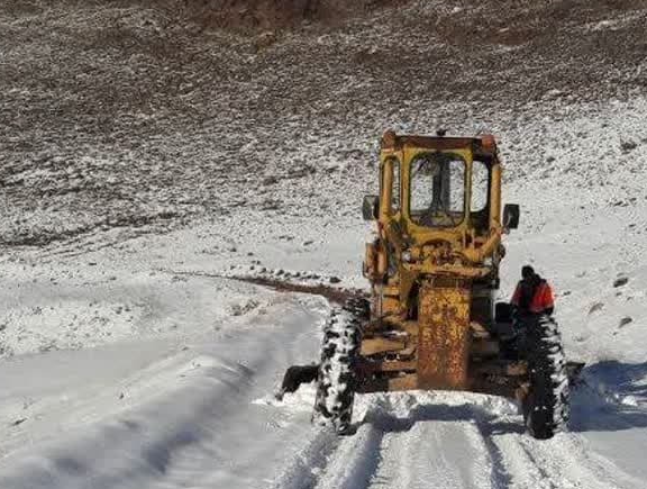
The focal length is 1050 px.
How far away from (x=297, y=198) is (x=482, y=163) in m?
30.5

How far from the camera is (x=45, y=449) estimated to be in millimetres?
7592

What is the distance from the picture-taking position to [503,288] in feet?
87.5

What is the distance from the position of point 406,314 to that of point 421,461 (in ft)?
6.96

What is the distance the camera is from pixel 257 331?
689 inches

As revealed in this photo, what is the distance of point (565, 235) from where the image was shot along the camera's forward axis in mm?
30384

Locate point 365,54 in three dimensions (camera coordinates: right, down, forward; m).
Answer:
(2.31, -10.41, 57.35)

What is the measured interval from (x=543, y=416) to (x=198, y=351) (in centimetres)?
597

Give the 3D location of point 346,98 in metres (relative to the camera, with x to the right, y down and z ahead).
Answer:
(1.16, -7.35, 52.66)

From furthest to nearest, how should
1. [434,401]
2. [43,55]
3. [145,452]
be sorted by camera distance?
[43,55] > [434,401] > [145,452]

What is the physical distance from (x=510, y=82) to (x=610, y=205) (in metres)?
19.4

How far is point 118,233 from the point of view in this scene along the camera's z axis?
38.2 m

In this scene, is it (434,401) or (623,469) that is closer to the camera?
(623,469)

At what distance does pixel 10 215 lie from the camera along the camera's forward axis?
135ft

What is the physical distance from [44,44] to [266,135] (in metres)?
19.2

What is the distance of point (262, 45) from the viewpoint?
6094 centimetres

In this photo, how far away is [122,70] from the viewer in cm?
5848

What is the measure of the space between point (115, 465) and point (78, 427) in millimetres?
1494

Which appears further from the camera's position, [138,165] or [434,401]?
[138,165]

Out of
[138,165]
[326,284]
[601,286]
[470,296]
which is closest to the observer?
[470,296]

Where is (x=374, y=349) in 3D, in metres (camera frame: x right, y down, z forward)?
(0.50, 1.02, 10.22)

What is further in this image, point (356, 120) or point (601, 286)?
point (356, 120)

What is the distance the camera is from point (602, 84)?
157 feet
